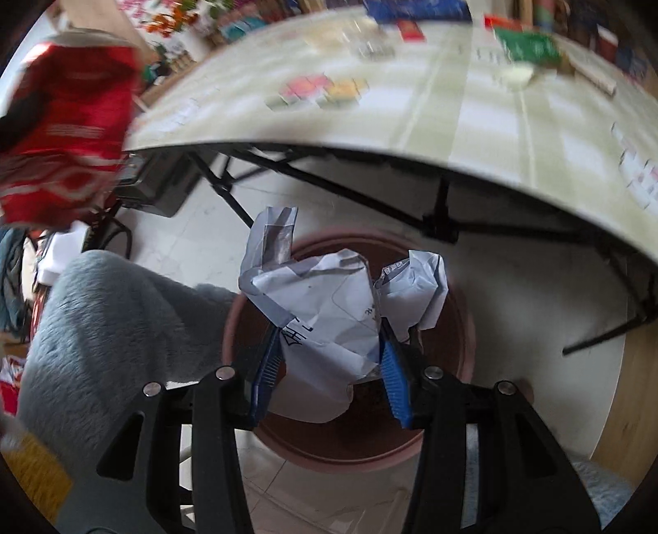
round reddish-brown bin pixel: column 385, row 439
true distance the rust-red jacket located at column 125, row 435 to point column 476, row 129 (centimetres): No rust-red jacket in this image.
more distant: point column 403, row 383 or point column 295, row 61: point column 295, row 61
